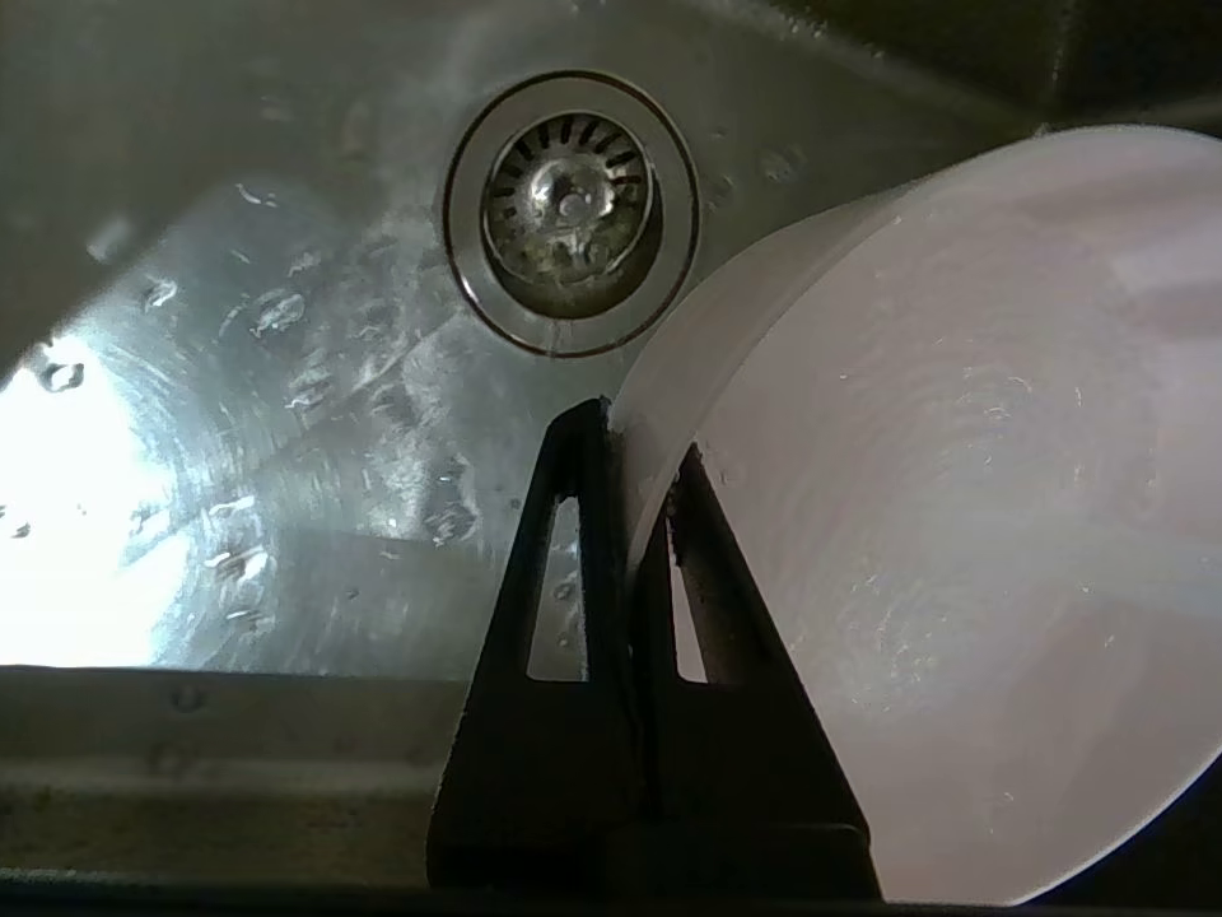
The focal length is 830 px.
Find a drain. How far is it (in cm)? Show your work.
Position in the image: (572, 224)
Edge pixels: (570, 74), (570, 355)
Size in the image = 355 - 74 = 281 px
Actual size ≈ 11.6 cm
Distance from the camera = focal length * actual size / size in the image = 830 * 11.6 / 281 = 34.3 cm
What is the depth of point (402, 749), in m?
0.387
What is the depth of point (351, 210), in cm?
32.9
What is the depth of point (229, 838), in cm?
33.8
